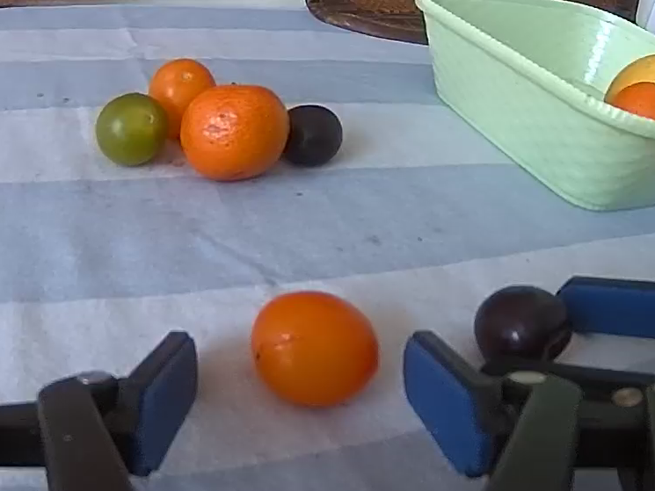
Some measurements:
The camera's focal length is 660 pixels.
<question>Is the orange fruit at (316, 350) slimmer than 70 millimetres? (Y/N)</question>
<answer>Y</answer>
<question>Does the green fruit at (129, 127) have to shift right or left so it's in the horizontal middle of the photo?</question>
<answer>Right</answer>
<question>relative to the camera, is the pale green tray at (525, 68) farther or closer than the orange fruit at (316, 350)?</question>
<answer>Farther</answer>
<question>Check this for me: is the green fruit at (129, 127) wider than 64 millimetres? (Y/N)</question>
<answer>N</answer>
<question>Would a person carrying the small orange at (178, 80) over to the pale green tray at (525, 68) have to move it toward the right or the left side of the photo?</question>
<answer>Right</answer>
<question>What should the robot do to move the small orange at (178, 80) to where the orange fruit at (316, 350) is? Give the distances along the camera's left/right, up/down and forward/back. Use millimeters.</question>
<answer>Right by 52 millimetres, down by 81 millimetres and back by 96 millimetres</answer>
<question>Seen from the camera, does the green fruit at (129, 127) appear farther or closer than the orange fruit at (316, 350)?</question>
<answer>Farther</answer>
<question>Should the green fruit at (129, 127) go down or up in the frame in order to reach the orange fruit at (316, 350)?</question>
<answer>Down</answer>
